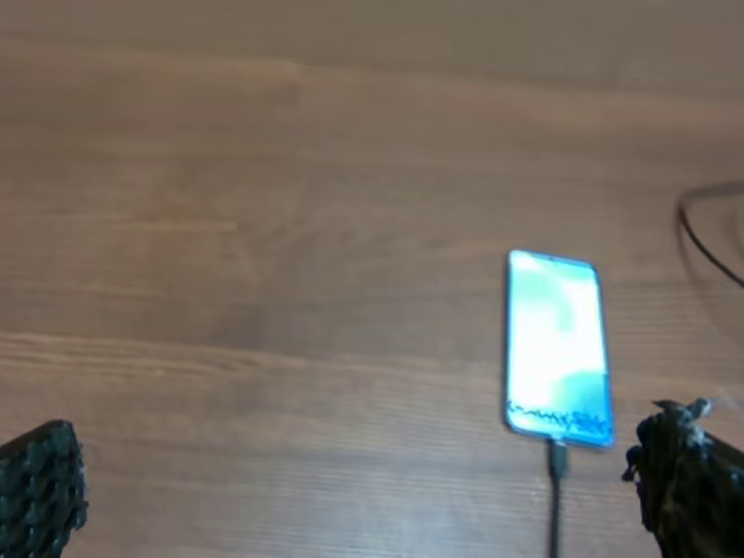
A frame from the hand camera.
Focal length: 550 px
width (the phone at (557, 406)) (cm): 8
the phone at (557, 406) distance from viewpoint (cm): 39
